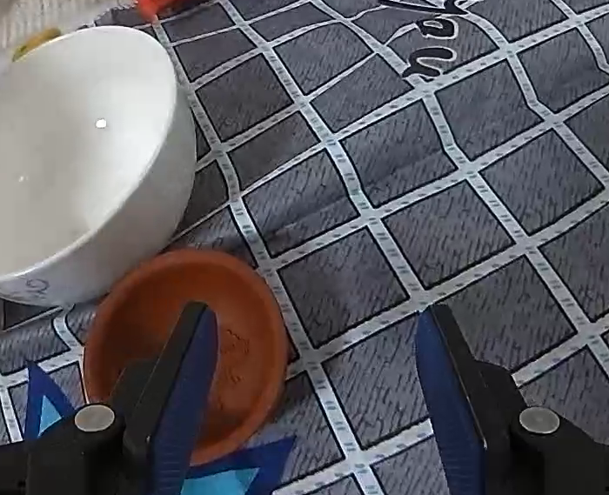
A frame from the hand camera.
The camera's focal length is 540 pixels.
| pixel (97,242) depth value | 15.8 centimetres |
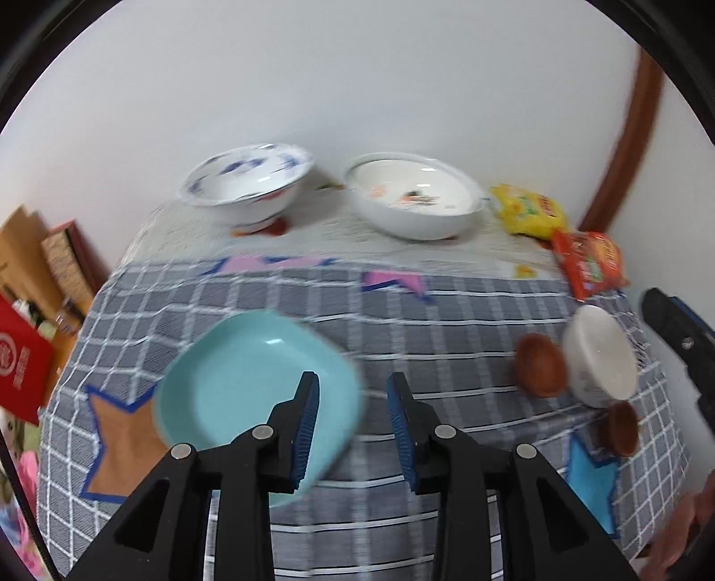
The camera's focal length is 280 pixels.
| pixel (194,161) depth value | 36.6 centimetres |
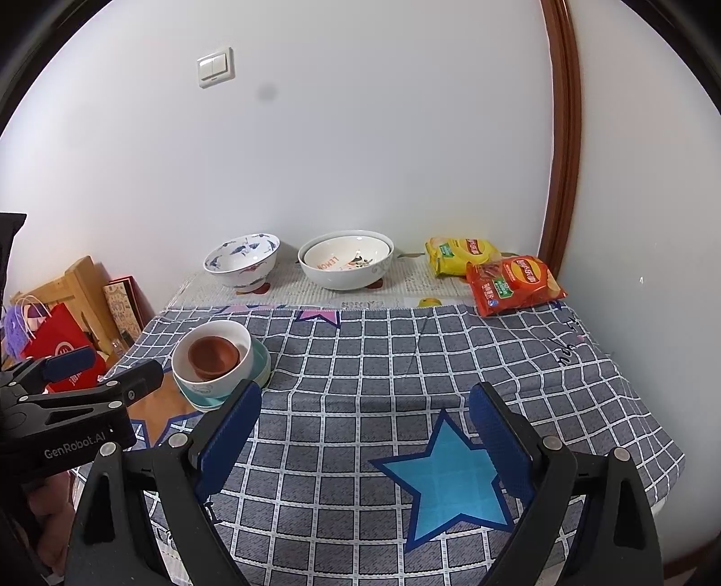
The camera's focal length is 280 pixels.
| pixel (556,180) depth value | 53.0 centimetres |
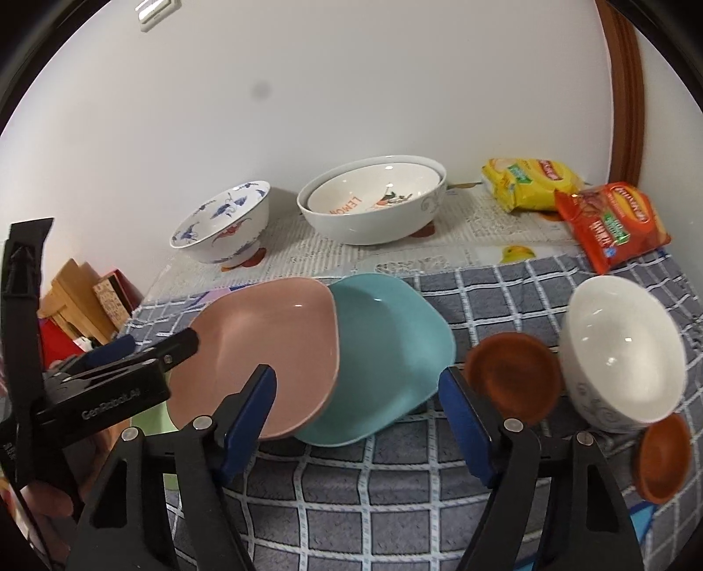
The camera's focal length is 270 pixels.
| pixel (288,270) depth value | 33.9 centimetres |
